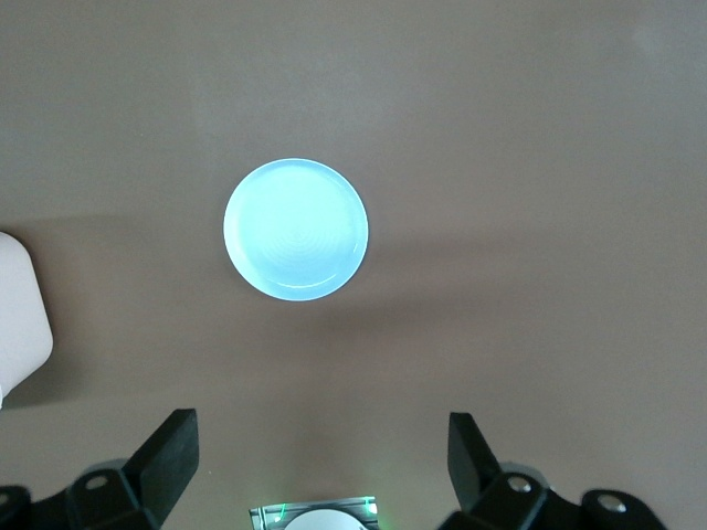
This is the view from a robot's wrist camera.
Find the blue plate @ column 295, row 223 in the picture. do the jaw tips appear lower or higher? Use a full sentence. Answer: In the picture, the jaw tips appear lower than the blue plate @ column 295, row 223.
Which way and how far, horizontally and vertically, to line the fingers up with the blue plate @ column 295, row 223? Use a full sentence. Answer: Lining up the fingers on the blue plate @ column 295, row 223 means moving them 64 mm left and 70 mm up.
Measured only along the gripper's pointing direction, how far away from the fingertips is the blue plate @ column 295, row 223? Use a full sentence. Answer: Moving straight along its axis, the tool tip reaches the level of the blue plate @ column 295, row 223 after 405 mm.
